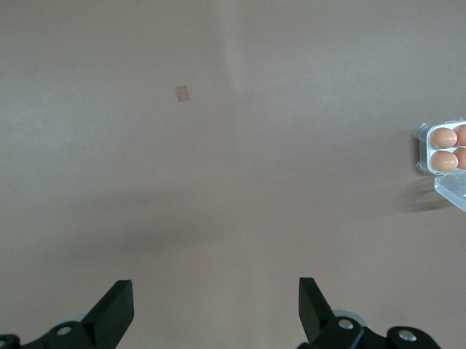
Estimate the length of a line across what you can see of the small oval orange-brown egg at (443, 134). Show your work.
Actual span ≈ 4.1 cm
Edges: (443, 127), (443, 148)
Span in the image = 148 - 127 = 21 px
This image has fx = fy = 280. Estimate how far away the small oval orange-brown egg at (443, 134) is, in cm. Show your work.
Distance from the camera = focal length × actual span / span in the image = 280 × 4.1 / 21 = 54.7 cm
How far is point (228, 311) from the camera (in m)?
0.638
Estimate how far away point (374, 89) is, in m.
0.560
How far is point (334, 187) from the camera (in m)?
0.594
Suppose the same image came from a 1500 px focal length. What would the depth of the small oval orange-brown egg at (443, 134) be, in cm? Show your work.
Distance from the camera = focal length × actual span / span in the image = 1500 × 4.1 / 21 = 292.9 cm
